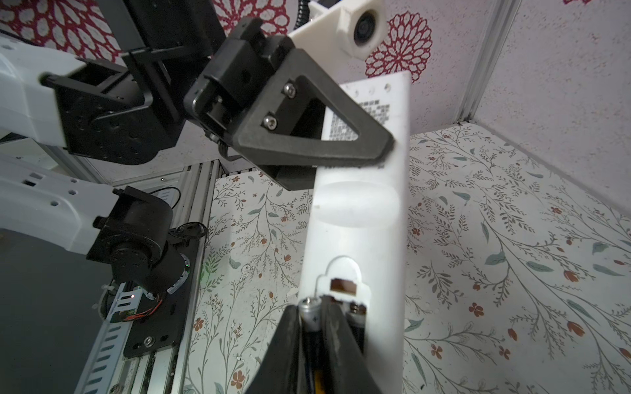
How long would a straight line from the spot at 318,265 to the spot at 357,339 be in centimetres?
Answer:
3.1
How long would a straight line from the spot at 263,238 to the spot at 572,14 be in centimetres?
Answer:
70.0
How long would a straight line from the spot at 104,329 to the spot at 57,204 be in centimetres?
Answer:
19.7
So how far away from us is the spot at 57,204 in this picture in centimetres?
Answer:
22.7
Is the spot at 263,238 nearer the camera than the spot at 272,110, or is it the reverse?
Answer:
spot at 272,110
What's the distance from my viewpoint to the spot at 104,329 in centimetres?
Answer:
31.5
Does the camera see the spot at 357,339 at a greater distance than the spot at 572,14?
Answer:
No.
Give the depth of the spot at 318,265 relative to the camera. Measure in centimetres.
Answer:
10.3
